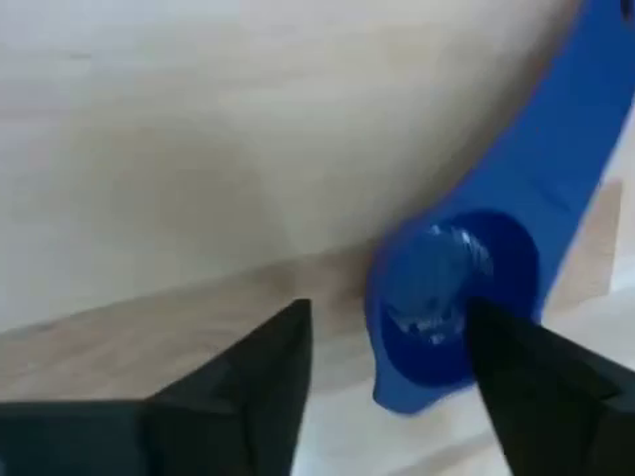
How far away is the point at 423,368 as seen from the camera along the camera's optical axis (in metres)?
0.114

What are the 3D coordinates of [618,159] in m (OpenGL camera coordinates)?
(0.105, 0.027, -0.141)

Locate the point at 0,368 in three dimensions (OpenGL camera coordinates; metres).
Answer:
(-0.073, -0.030, -0.103)

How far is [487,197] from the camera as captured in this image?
0.105 metres

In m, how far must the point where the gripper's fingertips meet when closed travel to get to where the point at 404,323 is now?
0.011

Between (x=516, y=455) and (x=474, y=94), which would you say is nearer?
(x=516, y=455)

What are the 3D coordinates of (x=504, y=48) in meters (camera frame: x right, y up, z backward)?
(0.052, 0.053, -0.116)

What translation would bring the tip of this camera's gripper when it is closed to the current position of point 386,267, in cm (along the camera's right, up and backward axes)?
(0.1, 1.2, -0.8)

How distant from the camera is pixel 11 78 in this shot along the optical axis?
0.087m

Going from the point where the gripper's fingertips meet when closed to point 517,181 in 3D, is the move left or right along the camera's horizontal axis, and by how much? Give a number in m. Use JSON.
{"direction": "right", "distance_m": 0.033}

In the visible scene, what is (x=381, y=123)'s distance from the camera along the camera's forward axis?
0.367 ft

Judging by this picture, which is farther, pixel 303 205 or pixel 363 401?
pixel 363 401

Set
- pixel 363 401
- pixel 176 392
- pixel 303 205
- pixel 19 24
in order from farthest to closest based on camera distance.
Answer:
pixel 363 401
pixel 303 205
pixel 19 24
pixel 176 392

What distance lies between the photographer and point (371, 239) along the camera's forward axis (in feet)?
0.400

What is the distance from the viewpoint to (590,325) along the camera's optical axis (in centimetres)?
16.4

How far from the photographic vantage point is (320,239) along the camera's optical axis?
0.117 metres

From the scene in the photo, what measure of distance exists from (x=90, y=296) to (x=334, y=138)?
70mm

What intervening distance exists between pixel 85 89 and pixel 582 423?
108mm

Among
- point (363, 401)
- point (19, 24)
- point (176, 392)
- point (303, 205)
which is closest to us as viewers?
point (176, 392)

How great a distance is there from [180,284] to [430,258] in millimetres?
66

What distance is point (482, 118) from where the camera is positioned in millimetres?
120

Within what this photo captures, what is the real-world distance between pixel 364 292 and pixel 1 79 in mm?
96

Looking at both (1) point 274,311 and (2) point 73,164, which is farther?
(1) point 274,311

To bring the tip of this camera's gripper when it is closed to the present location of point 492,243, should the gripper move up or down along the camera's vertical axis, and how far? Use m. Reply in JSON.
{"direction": "up", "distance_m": 0.019}

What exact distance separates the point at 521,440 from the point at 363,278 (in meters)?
0.061

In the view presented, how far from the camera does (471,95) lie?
0.384ft
